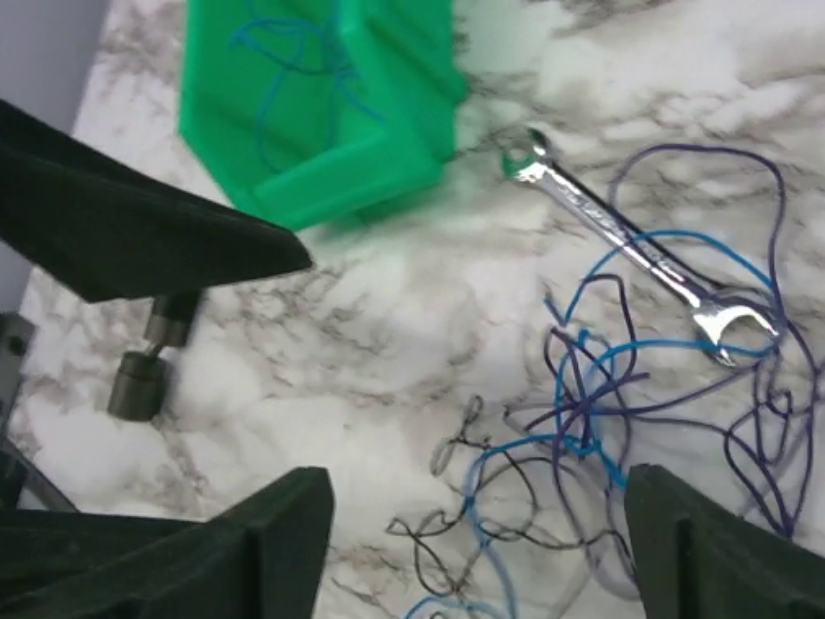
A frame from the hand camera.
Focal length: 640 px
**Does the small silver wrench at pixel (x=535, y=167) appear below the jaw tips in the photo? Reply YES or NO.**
NO

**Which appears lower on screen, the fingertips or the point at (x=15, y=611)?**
the point at (x=15, y=611)

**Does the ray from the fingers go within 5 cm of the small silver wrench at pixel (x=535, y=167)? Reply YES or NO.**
YES

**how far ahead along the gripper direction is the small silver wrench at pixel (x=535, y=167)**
approx. 178 mm

